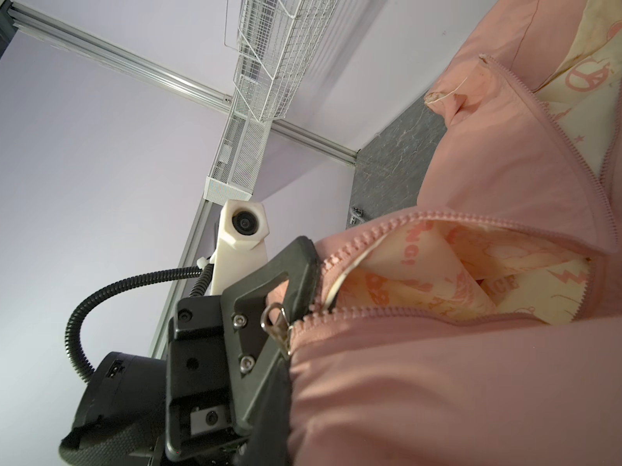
> From where the camera is, is the point at 267,428 the more distant one compared to the point at 533,54?
No
> Measure how much further back the point at 232,105 is relative to the point at 454,151.
29.0cm
> Depth to the point at 505,124, please.
29.4cm
> Is the point at 309,84 more distant from the camera than 100cm?
No
> the camera and the point at 237,238 less than 40cm apart?
Yes
> Say how far the point at 309,84 is from the point at 232,105.
19.9cm
